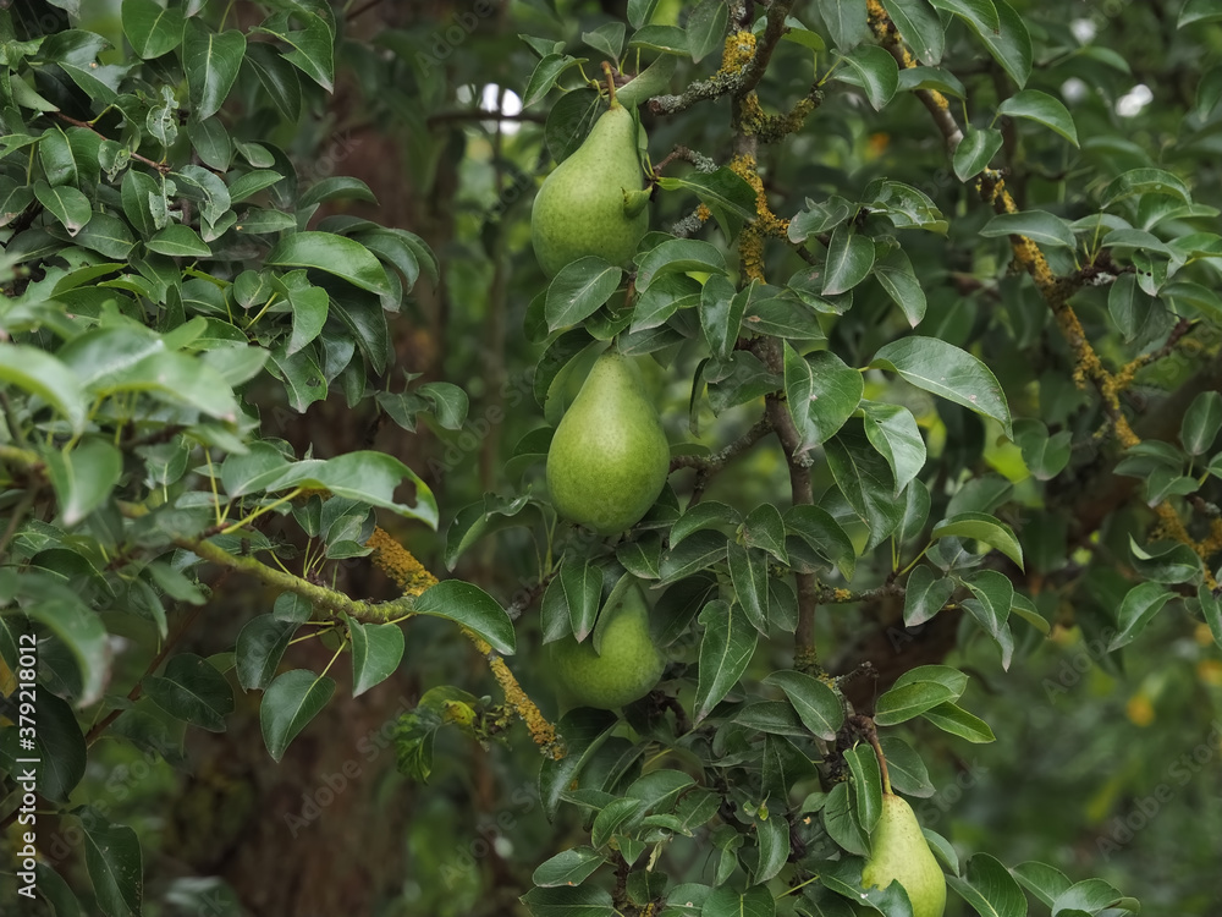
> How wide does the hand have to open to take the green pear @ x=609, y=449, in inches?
2.4 inches.
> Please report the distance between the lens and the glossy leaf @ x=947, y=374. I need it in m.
0.891 metres.
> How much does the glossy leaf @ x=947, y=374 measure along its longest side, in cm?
6.8 centimetres.
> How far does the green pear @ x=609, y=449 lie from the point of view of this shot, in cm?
91.0 centimetres.
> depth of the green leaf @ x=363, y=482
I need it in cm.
77.6 centimetres.
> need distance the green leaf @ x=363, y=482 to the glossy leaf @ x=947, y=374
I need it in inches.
11.9 inches.
